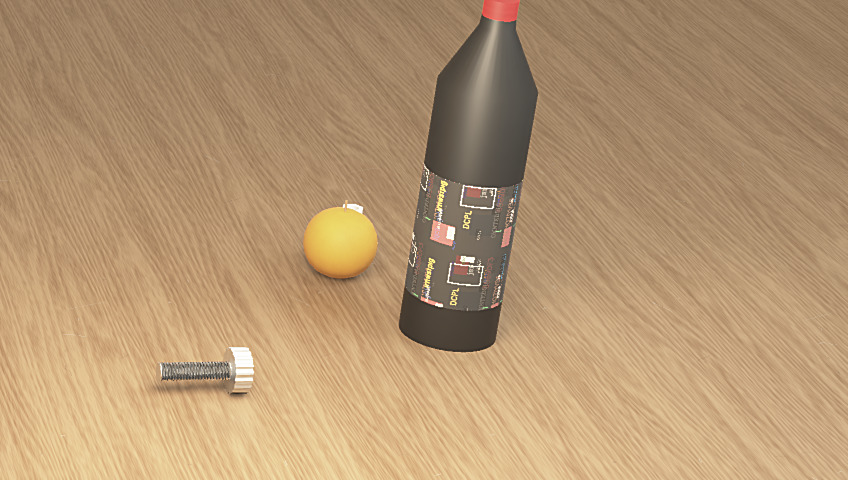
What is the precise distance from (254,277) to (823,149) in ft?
2.863

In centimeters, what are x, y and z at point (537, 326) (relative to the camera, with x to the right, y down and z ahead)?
(10.3, 7.9, 233.8)

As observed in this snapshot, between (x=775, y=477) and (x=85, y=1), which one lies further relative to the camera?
(x=85, y=1)

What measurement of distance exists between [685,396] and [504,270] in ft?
0.629

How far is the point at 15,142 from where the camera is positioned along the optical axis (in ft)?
8.469

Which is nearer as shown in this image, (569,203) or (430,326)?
(430,326)

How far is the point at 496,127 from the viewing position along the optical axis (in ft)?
7.158

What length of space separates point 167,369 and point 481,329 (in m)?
0.315

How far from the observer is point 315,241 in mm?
2345

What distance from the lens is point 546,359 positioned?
7.450 ft

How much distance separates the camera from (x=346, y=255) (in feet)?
7.677

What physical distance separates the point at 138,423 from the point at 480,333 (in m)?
0.362

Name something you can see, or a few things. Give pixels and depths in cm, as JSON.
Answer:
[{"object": "bottle", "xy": [470, 188], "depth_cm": 220.1}]

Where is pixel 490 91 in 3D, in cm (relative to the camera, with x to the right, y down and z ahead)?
(5.6, -12.5, 217.3)

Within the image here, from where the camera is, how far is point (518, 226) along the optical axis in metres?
2.571

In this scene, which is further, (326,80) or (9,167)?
(326,80)

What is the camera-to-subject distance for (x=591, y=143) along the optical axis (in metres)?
2.849

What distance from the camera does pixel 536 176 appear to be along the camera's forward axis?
271.9 cm
